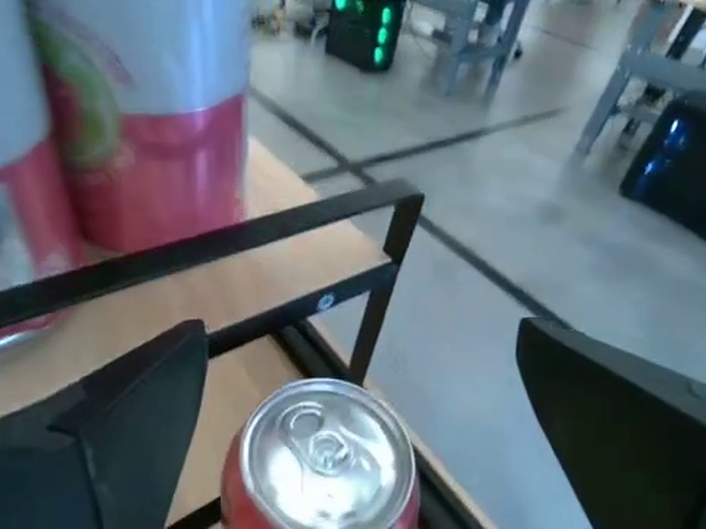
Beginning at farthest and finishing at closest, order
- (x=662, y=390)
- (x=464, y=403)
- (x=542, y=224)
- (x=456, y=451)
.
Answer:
(x=542, y=224)
(x=464, y=403)
(x=456, y=451)
(x=662, y=390)

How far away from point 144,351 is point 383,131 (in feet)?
8.672

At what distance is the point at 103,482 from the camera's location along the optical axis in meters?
0.063

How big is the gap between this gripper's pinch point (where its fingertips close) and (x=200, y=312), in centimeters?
6.0

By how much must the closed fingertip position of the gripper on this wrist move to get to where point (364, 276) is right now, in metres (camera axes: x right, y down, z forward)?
(0.002, -0.014, 0.063)

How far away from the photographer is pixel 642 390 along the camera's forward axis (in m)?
0.075

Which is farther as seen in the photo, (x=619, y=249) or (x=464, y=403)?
(x=619, y=249)

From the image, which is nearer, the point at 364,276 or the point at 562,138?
the point at 364,276

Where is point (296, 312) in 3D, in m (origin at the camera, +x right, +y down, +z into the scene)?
(-0.019, 0.016, 0.158)

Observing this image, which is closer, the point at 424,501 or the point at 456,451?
the point at 424,501

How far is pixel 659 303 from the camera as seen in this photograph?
1869 mm

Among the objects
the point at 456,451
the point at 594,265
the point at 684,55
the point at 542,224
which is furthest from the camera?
the point at 684,55

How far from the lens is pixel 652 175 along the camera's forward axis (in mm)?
2382

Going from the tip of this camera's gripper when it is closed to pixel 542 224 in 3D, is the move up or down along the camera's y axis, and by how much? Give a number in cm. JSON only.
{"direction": "up", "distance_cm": 19.5}

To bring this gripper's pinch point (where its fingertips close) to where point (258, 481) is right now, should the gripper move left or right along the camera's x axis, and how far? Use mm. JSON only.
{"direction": "left", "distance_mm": 28}

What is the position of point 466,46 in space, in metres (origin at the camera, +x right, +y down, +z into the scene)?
(0.719, -1.393, 3.112)

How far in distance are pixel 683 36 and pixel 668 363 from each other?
5.152 feet

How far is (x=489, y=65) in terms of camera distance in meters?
3.710

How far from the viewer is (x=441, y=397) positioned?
1375mm

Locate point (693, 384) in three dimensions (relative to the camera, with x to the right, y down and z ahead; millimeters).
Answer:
(52, 18, 78)

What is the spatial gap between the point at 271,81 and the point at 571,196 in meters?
1.813

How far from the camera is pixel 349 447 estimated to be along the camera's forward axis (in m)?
0.144

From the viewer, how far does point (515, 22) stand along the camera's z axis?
320.2 centimetres

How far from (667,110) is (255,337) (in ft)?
8.732

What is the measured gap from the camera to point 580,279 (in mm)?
1899

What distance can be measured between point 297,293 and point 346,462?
54 millimetres

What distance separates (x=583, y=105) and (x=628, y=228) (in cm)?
153.2
